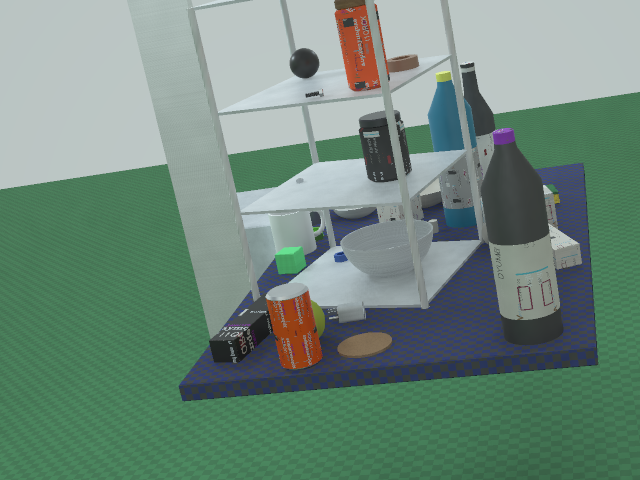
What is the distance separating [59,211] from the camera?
6.083 meters

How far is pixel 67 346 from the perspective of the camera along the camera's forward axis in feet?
12.557

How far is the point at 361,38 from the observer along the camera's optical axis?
1683 millimetres

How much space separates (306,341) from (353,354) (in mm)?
78

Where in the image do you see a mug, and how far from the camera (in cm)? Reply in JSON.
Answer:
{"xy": [295, 230], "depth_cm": 215.5}

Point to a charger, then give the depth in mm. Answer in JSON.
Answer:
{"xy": [348, 312], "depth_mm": 1750}

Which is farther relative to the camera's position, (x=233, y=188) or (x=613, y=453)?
(x=613, y=453)

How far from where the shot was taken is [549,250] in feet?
4.945

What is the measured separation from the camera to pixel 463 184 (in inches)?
83.02

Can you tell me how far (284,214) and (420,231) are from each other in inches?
14.34

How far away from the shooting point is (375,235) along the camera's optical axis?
2.013 meters

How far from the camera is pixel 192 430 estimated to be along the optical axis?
2.947 meters

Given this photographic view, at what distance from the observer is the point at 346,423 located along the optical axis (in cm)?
280.0

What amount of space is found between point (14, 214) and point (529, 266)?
5.213m

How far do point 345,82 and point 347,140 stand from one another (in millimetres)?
4550

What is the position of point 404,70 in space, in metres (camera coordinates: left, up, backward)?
(-0.148, 0.296, -1.838)

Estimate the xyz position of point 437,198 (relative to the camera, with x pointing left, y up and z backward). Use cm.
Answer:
(-25.6, 9.1, -229.6)

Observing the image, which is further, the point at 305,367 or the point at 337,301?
the point at 337,301

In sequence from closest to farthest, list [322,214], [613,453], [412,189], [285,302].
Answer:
[285,302]
[412,189]
[322,214]
[613,453]
